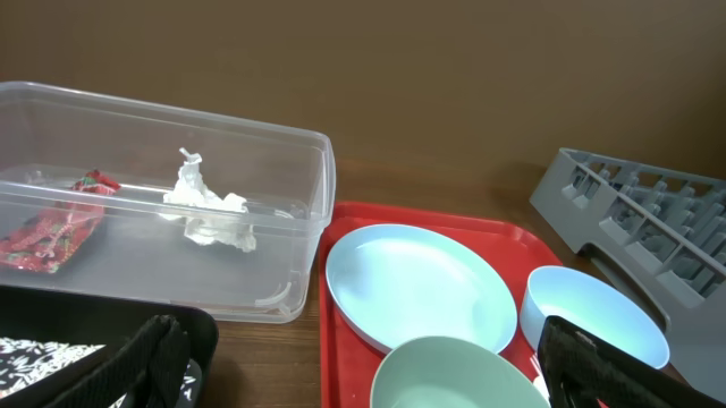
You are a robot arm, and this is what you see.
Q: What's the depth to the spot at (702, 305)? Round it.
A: The estimated depth of the spot at (702, 305) from the camera is 35cm.
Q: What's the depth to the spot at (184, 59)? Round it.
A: The estimated depth of the spot at (184, 59) from the camera is 51cm.
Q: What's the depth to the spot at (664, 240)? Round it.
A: The estimated depth of the spot at (664, 240) from the camera is 40cm.
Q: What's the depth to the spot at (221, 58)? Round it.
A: The estimated depth of the spot at (221, 58) from the camera is 52cm.
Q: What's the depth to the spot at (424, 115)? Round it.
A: The estimated depth of the spot at (424, 115) from the camera is 59cm.
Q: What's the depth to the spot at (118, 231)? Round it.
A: The estimated depth of the spot at (118, 231) from the camera is 26cm.
